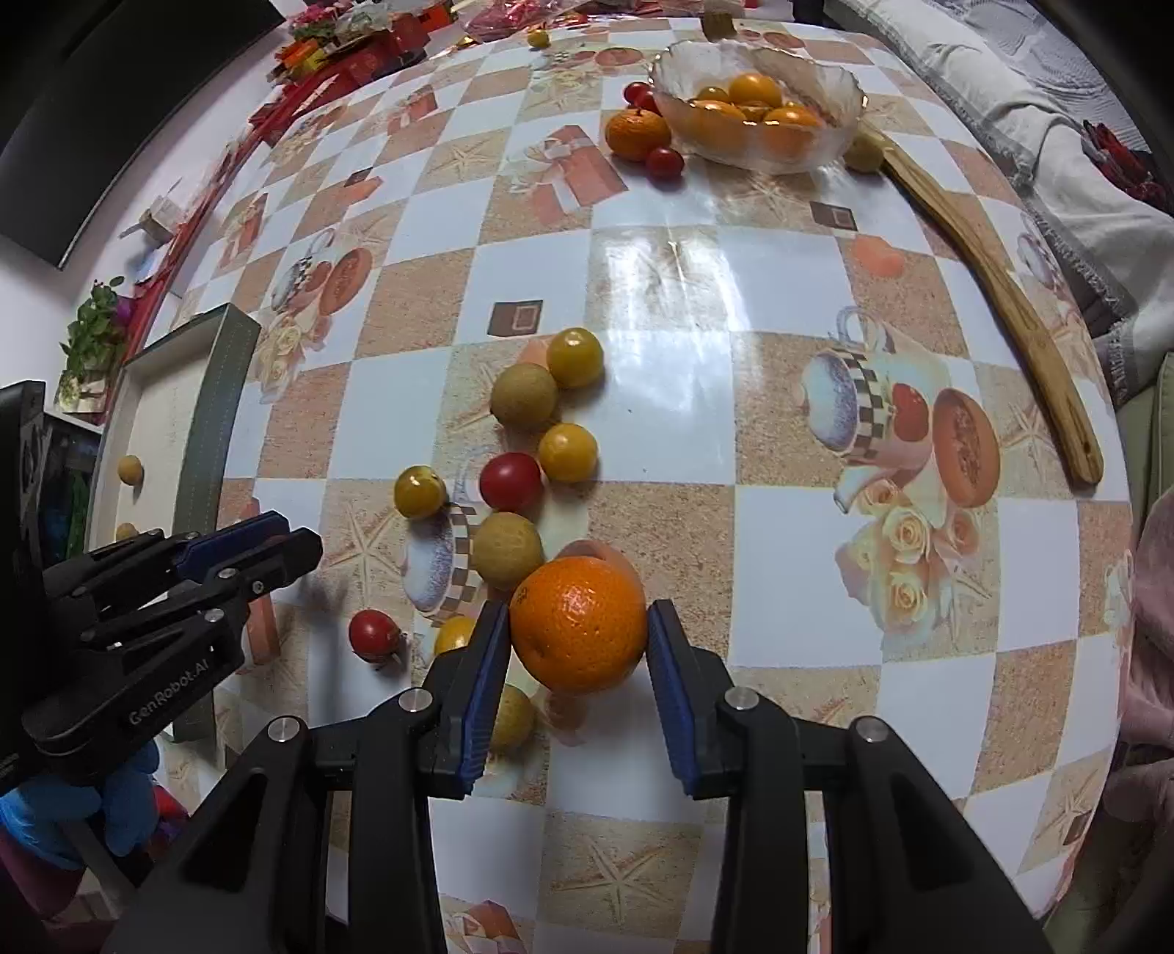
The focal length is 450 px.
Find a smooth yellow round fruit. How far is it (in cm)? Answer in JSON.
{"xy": [577, 352], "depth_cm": 16.6}
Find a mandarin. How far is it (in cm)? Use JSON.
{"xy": [577, 614], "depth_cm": 10.2}
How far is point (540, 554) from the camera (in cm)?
15.7
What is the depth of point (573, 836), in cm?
14.6
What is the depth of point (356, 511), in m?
0.196
